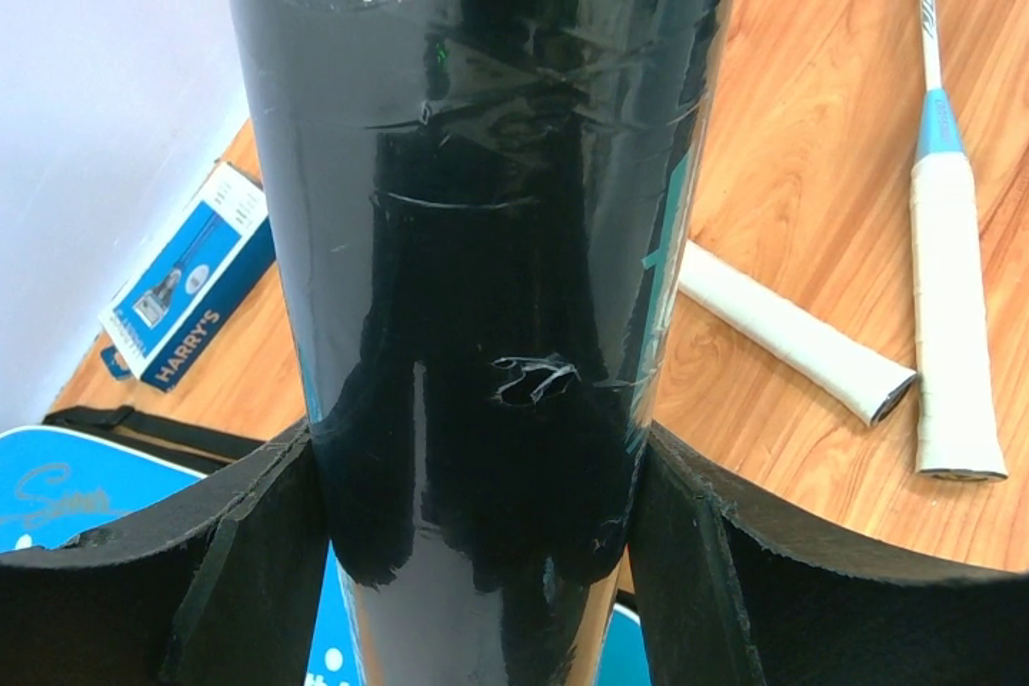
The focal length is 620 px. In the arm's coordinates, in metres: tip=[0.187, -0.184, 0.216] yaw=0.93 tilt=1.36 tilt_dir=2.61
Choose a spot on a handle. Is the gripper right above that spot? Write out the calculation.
Handle: pixel (958, 428)
Where the gripper would land: (481, 421)
Offset right in the picture ~ 0.132 m
Offset up in the picture ~ 0.035 m
Picture right, in the arm's axes = (cos(yaw), sin(yaw)) = (cos(0.93), sin(0.93)) = (0.598, 0.802)
Picture up, in the arm's axes = (-sin(yaw), cos(yaw)) = (-0.802, 0.598)
Move = offset right * picture right + offset up * picture up = 0.132 * (0.598, 0.802) + 0.035 * (-0.802, 0.598) = (0.051, 0.127) m
New position = tip + move = (0.187, -0.184) + (0.051, 0.127) = (0.238, -0.057) m
Distance to move = sqrt(0.051**2 + 0.127**2) = 0.137 m
Lined up (within 0.02 m)? 0.137 >= 0.02, so no
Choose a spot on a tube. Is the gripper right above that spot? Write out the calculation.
Tube: pixel (478, 127)
Where the gripper would land: (481, 421)
Offset right in the picture ~ 0.041 m
Offset up in the picture ~ 0.005 m
Picture right, in the arm's axes = (cos(yaw), sin(yaw)) = (cos(0.93), sin(0.93)) = (0.598, 0.802)
Picture up, in the arm's axes = (-sin(yaw), cos(yaw)) = (-0.802, 0.598)
Move = offset right * picture right + offset up * picture up = 0.041 * (0.598, 0.802) + 0.005 * (-0.802, 0.598) = (0.021, 0.036) m
New position = tip + move = (0.187, -0.184) + (0.021, 0.036) = (0.208, -0.148) m
Distance to move = sqrt(0.021**2 + 0.036**2) = 0.042 m
Lined up (within 0.02 m)? 0.042 >= 0.02, so no
